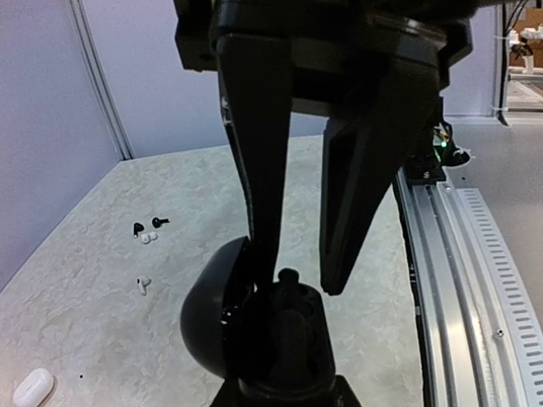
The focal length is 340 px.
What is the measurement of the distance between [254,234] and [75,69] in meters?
0.916

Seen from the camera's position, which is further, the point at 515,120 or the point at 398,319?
the point at 515,120

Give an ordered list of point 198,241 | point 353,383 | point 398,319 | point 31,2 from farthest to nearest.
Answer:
point 31,2, point 198,241, point 398,319, point 353,383

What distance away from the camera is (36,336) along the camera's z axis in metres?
0.404

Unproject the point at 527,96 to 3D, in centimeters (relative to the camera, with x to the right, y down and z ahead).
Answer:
(75.3, -32.5, 79.4)

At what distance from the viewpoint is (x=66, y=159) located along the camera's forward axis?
2.440 feet

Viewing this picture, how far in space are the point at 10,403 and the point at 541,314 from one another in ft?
2.128

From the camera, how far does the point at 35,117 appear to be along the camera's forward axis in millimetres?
649

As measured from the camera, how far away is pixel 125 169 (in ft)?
2.798

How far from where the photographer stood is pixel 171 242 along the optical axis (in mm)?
538

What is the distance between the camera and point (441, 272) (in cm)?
37.1

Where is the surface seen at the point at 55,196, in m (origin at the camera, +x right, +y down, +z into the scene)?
(-0.509, -0.019, 0.704)

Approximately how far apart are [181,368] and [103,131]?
0.767 metres

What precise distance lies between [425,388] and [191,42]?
1.050 feet

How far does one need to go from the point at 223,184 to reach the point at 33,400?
493 mm

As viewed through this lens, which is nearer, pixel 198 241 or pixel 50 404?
pixel 50 404

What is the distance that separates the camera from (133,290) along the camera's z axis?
17.95 inches

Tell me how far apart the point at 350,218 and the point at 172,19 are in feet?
2.702

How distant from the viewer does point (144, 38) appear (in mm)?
777

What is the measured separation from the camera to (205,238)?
52.9cm

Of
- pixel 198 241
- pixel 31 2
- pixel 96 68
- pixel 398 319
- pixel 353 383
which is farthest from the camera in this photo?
pixel 96 68

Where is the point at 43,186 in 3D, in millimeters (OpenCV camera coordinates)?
(-521, -42, 669)

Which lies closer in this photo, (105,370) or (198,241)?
(105,370)
